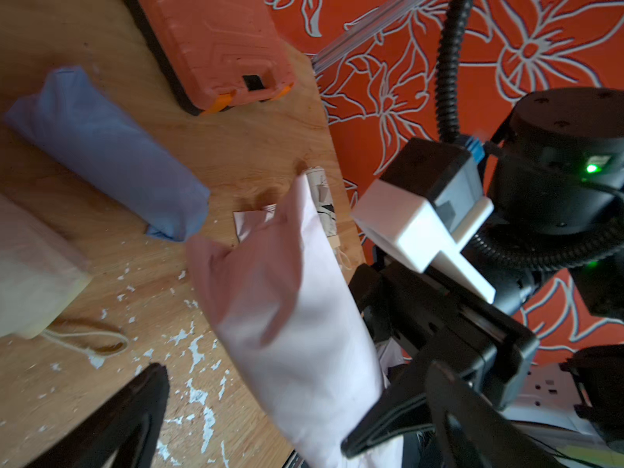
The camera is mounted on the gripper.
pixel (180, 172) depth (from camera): 27cm
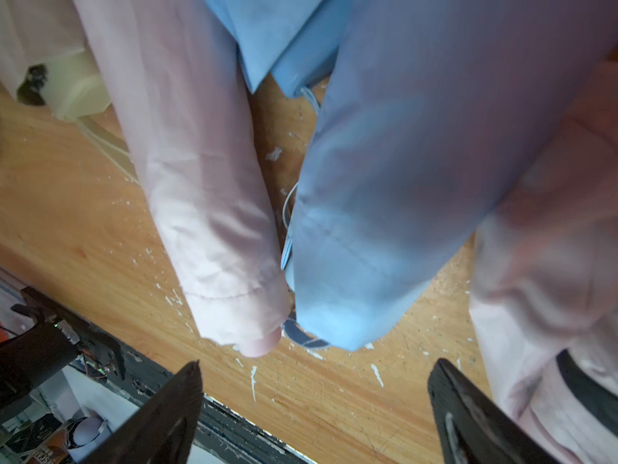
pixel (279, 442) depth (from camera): 28cm
